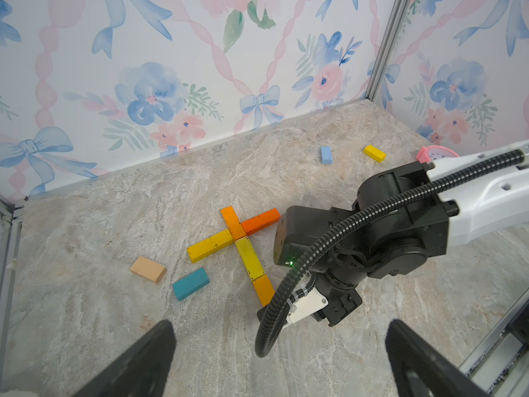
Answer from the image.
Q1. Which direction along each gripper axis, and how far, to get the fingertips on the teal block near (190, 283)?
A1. 166 millimetres left; 220 millimetres down; 237 millimetres forward

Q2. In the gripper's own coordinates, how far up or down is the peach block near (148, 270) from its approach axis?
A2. 207 millimetres down

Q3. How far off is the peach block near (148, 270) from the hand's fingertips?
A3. 412 millimetres

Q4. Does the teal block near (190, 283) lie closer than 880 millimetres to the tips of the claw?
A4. yes

